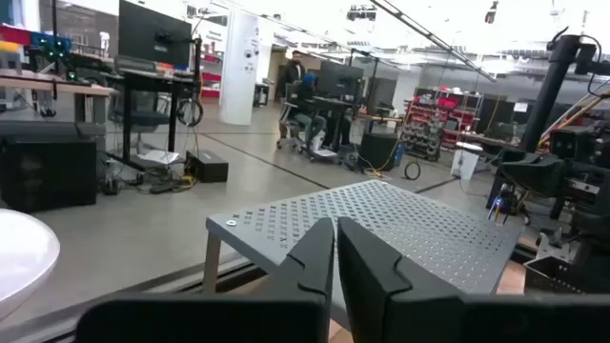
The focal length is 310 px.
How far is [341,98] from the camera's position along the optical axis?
4471 mm

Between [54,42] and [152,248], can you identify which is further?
[54,42]

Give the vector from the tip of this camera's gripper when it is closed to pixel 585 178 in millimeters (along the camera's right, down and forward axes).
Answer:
(393, -13, 333)

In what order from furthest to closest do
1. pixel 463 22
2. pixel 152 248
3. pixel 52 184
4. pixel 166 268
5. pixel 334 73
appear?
pixel 463 22
pixel 334 73
pixel 52 184
pixel 152 248
pixel 166 268

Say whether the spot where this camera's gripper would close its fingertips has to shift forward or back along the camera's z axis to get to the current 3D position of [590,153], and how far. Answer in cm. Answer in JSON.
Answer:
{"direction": "forward", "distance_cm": 35.5}

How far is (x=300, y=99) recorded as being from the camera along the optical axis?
4.55 meters

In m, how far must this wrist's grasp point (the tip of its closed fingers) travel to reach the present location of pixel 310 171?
4.03

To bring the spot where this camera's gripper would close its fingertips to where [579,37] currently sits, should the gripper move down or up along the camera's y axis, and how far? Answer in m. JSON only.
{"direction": "up", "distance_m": 0.411}

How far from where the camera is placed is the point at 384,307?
2.51 inches

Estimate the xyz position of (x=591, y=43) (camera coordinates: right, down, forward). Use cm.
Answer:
(82.3, -38.0, 88.8)

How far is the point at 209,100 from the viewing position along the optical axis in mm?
6198

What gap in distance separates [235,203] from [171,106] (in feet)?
4.07

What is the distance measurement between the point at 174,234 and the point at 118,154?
56.80 inches

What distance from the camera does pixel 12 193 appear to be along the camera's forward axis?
1995 millimetres

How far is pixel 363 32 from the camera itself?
573.4 cm

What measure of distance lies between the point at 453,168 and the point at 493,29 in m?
2.37

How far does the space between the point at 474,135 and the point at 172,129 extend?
14.682ft

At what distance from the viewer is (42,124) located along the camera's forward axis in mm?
2219

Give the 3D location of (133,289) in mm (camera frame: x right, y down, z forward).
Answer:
(-876, 580, 1543)

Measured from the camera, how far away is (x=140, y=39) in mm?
2499

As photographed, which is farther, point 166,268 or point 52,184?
point 52,184

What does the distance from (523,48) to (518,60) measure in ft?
0.69

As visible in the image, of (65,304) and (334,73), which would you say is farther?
(334,73)

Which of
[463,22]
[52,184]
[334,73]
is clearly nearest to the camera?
[52,184]

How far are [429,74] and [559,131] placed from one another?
5.65 m

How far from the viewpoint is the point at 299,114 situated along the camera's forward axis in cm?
473.0

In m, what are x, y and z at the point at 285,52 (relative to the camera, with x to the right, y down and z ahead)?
(-0.443, -2.432, 6.173)
